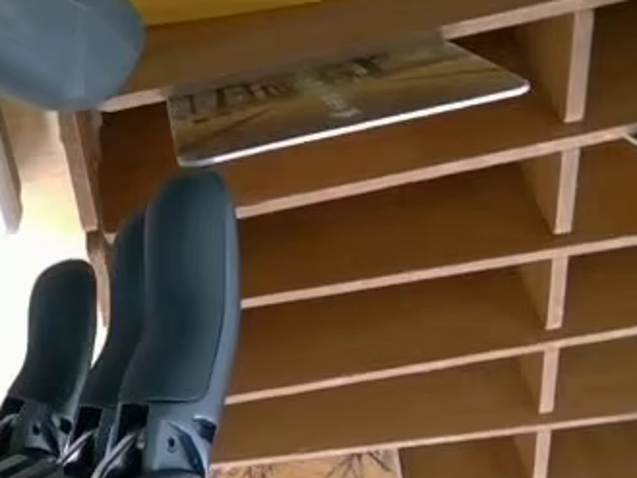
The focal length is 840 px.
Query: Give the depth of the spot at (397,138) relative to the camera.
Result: About 7 inches from the camera.
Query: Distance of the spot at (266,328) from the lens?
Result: About 8 inches from the camera.
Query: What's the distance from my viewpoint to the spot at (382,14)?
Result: 7 inches from the camera.
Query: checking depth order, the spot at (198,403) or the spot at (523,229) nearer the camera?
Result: The closer one is the spot at (198,403).
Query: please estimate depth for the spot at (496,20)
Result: Depth: 7 inches.
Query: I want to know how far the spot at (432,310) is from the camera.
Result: 8 inches, roughly.
